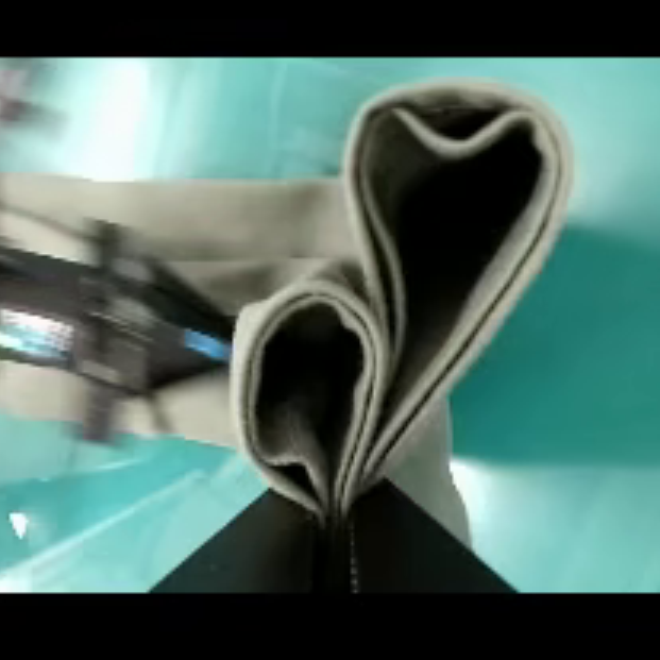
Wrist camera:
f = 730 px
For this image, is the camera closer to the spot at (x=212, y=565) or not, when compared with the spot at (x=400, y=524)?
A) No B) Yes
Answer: B)
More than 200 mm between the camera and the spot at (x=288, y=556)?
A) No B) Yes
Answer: A)
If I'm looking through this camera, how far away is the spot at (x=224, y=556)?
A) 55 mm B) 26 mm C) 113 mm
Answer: C)
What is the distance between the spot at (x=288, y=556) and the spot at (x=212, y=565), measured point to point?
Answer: 12 mm.
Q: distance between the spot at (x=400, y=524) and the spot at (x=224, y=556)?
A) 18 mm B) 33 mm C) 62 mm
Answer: B)
